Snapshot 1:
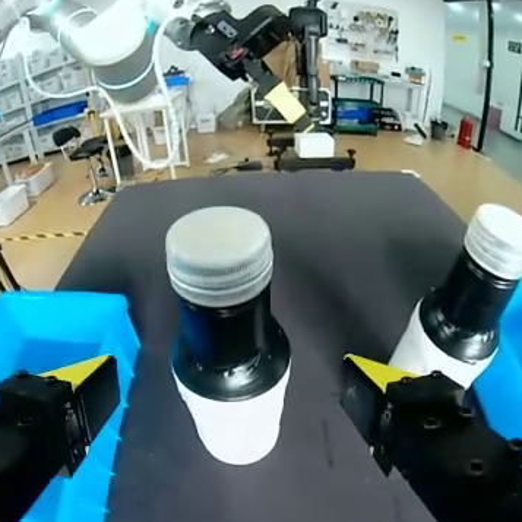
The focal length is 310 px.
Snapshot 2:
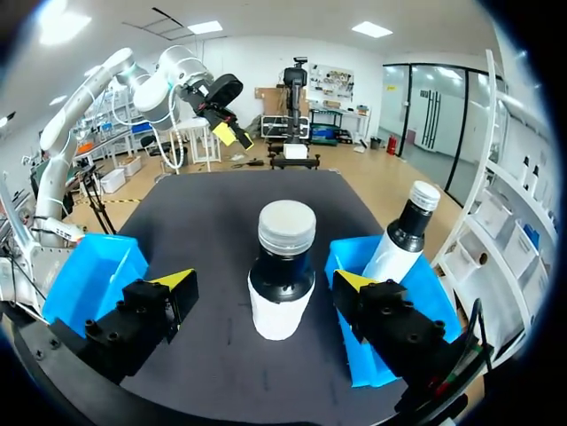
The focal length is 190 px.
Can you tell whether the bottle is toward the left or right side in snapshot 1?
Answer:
Right.
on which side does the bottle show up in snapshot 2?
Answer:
Right.
